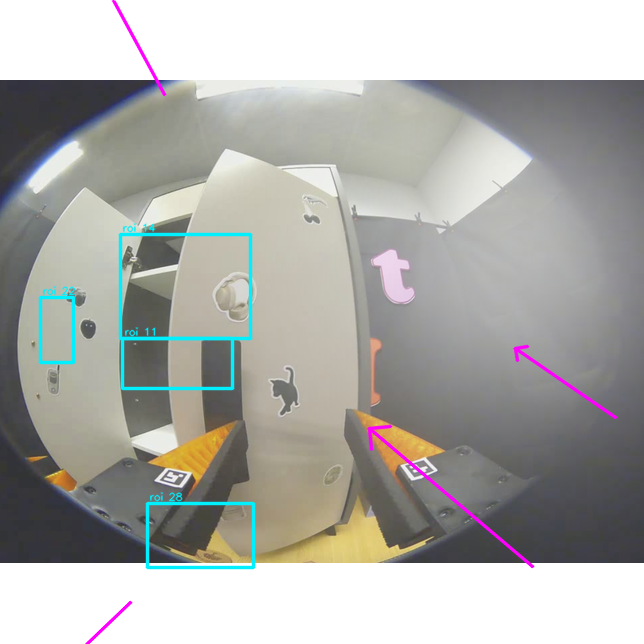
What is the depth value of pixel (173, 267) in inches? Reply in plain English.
From the viewpoint of this photo, pixel (173, 267) is 14.1 in away.

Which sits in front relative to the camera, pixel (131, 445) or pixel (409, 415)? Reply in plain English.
Of pixel (409, 415) and pixel (131, 445), the one nearer the lens is pixel (131, 445).

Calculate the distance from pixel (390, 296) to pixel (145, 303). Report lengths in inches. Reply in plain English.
Pixel (390, 296) and pixel (145, 303) are 35.0 in apart.

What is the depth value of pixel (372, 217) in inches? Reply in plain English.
Looking through the camera, pixel (372, 217) is about 39.8 in away.

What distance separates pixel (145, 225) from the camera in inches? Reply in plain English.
In this image, the depth of pixel (145, 225) is roughly 14.1 in.

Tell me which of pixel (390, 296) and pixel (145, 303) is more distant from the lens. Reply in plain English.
Depth comparison of pixel (390, 296) and pixel (145, 303): the farther is pixel (390, 296).

